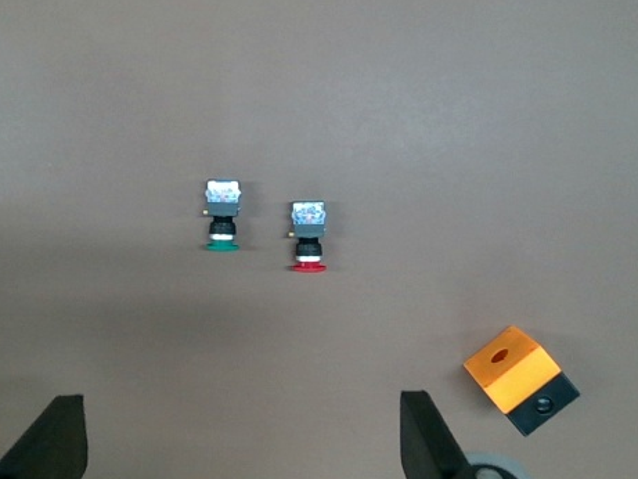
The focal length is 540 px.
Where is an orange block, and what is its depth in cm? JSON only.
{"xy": [514, 364], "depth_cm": 52.9}
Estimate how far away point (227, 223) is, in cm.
58.7
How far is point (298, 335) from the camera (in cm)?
61.4
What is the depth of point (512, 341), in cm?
56.9
